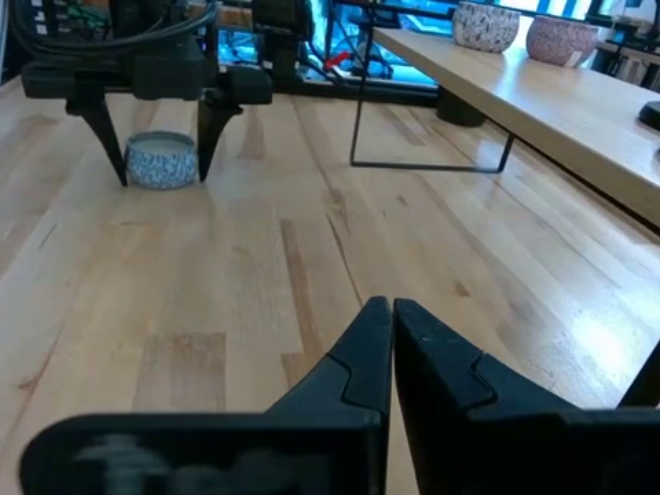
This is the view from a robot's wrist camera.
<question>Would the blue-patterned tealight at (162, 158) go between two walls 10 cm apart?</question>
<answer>yes</answer>
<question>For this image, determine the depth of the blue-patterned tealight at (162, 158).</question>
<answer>37.7 cm</answer>
